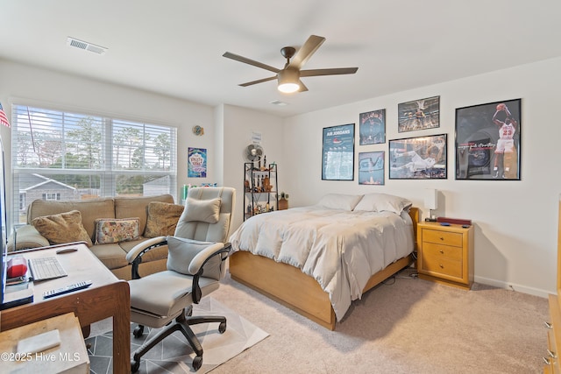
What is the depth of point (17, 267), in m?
1.345
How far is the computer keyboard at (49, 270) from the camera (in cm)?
147.3
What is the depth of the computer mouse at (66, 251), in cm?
184.4
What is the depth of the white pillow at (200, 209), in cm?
249.4
